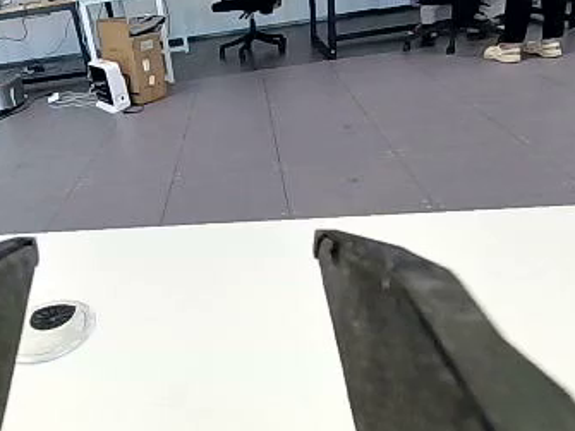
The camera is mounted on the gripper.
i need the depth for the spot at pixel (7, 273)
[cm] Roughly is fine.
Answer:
About 8 cm
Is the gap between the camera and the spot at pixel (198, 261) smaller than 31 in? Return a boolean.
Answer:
True
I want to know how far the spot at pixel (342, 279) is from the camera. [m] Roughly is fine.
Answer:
About 0.09 m
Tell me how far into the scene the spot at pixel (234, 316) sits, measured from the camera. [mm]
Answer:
About 319 mm
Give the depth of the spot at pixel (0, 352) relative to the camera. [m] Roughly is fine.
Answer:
About 0.08 m
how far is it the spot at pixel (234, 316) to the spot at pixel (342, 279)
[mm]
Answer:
About 237 mm
